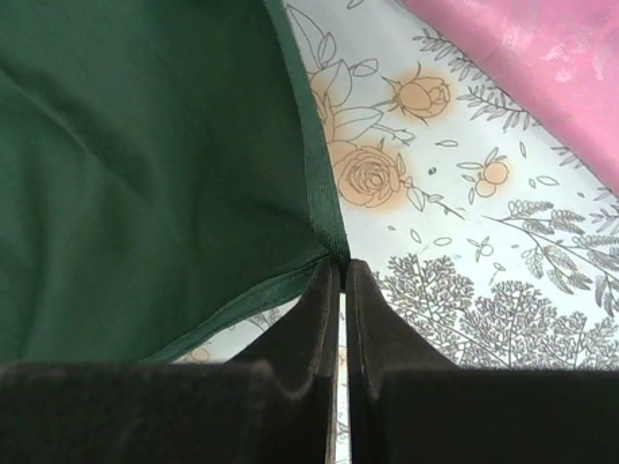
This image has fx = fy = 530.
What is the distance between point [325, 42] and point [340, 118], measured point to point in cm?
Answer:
2.9
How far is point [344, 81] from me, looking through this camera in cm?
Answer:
19.8
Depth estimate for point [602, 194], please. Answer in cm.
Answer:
21.1
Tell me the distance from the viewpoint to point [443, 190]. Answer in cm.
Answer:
21.7
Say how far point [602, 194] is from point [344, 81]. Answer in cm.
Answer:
11.7
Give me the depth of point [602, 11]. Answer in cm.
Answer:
16.7
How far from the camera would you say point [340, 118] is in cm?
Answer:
20.5
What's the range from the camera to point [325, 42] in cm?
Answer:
19.1
